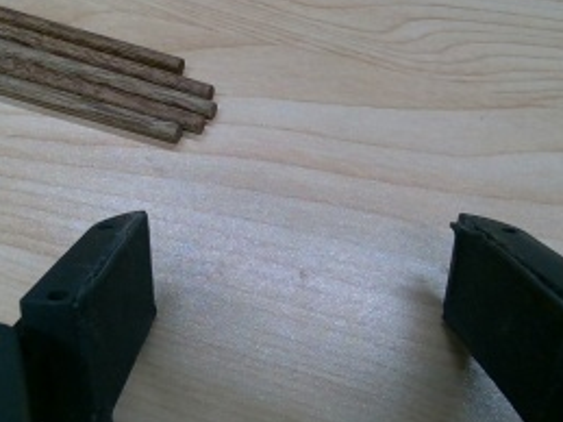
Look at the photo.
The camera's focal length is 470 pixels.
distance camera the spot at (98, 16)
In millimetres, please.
151

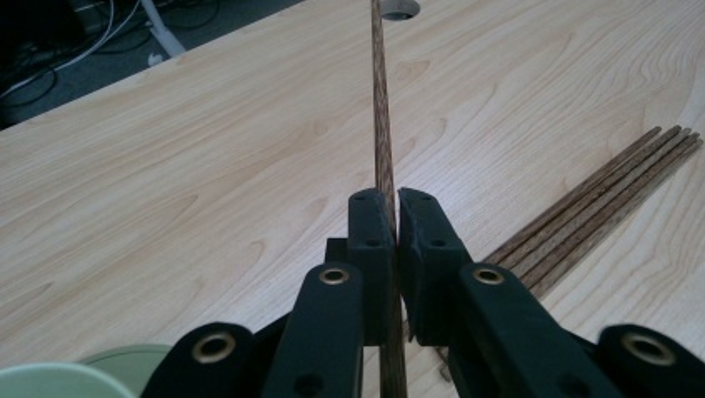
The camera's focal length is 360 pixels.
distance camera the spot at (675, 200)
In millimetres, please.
231

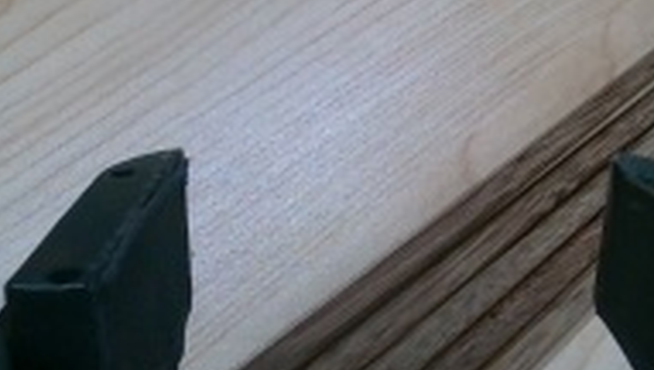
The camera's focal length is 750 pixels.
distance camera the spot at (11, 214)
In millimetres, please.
141

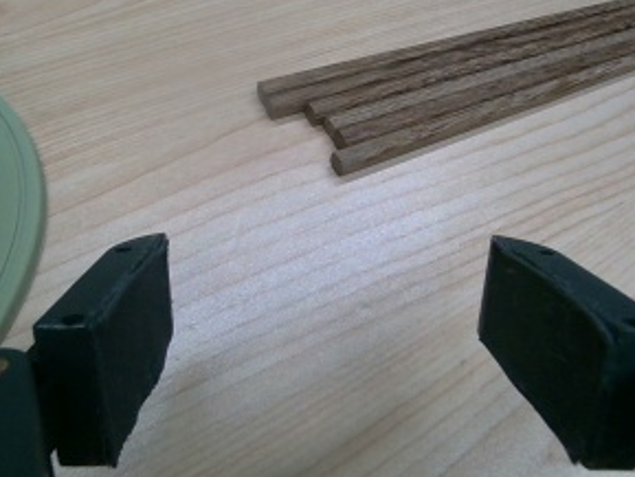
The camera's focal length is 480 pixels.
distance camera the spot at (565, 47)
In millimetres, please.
200

